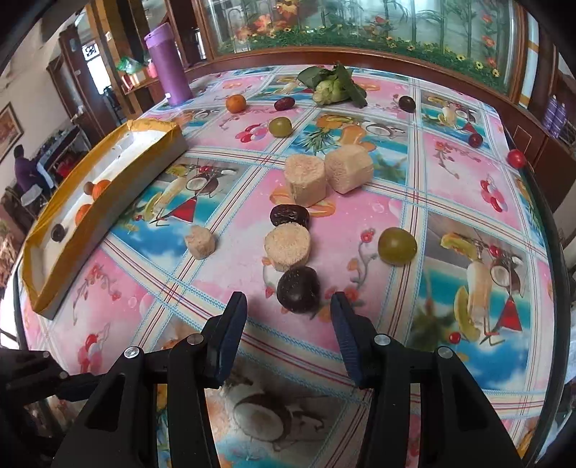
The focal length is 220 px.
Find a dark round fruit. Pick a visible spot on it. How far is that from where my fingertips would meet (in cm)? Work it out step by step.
Where the fingertips would meet: pixel (287, 301), depth ≈ 12.9 cm
Dark round fruit: pixel (298, 285), depth ≈ 11.5 cm
Ahead = object depth - fingertip depth = 11.5 - 12.9 = -1.4 cm
Right of the fingertips ≈ 0.6 cm
Down from the fingertips ≈ -1.3 cm
Distance = √(ahead² + right² + down²) = √((-1.4)² + 0.6² + (-1.3)²) = 2.0 cm
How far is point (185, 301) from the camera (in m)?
0.137
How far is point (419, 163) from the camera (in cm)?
18.7
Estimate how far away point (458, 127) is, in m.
0.229
